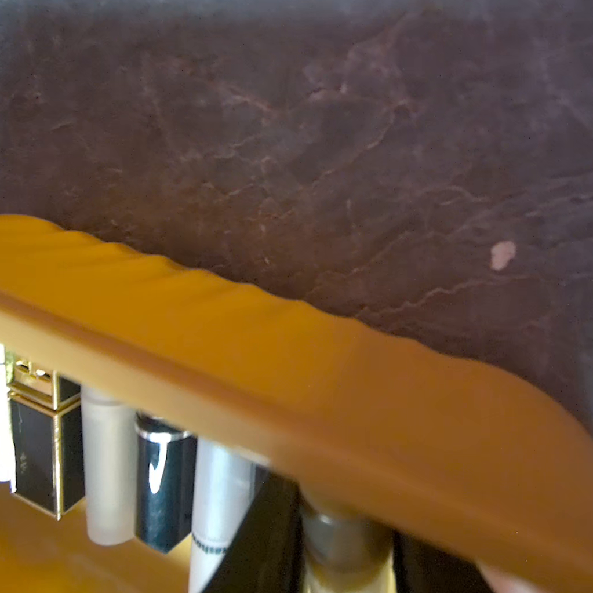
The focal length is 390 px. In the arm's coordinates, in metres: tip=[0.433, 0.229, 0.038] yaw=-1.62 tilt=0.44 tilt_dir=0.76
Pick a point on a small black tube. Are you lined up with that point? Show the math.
Small black tube: pixel (167, 446)
Spot straight below the gripper: (345, 469)
Gap right in the picture ~ -0.056 m
Gap up in the picture ~ -0.007 m (as if seen from straight overhead; perspective puts the point's pixel above the landing spot)
Picture right, in the arm's axes = (cos(yaw), sin(yaw)) = (cos(-1.62), sin(-1.62)) = (-0.049, -0.999)
Picture up, in the arm's axes = (-sin(yaw), cos(yaw)) = (0.999, -0.049)
Move = gap right * picture right + gap up * picture up = -0.056 * (-0.049, -0.999) + (-0.007) * (0.999, -0.049) = (-0.004, 0.056) m
Target = tip + move = (0.433, 0.229) + (-0.004, 0.056) = (0.429, 0.285) m
Distance to move = sqrt((-0.004)**2 + 0.056**2) = 0.056 m
Lined up (within 0.02 m)? 0.056 >= 0.02, so no
